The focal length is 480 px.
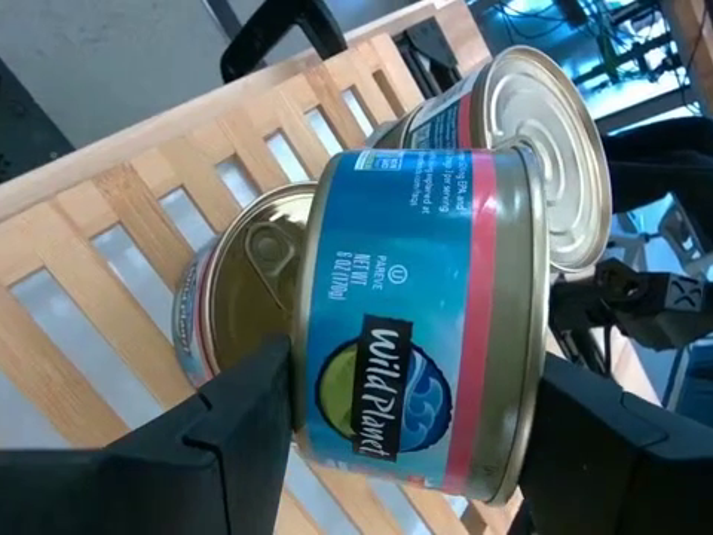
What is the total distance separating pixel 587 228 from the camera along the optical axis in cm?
18.5

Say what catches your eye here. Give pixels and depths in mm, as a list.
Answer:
- blue-labelled tin (416,327): 83 mm
- gold-lidded tin (238,275): 136 mm

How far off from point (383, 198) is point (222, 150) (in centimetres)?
11.8

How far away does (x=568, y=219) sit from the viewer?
0.178 metres

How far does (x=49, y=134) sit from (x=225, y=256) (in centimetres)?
53.8

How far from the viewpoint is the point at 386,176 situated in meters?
0.094

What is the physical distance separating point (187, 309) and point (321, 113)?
120 mm

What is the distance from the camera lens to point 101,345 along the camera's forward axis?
0.152 metres

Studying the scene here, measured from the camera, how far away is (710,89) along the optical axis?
4.942ft

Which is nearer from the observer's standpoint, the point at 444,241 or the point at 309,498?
the point at 444,241

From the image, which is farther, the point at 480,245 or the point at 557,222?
the point at 557,222

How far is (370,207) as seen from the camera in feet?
0.294

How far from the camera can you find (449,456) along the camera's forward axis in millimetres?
88

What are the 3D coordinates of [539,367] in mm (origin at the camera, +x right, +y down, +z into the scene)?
(30, 17, 80)

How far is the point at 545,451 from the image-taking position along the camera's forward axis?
7.9 cm

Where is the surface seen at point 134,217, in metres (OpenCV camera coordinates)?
(-0.076, -0.017, 0.163)

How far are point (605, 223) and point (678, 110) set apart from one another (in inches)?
70.44

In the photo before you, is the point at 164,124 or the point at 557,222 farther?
the point at 164,124
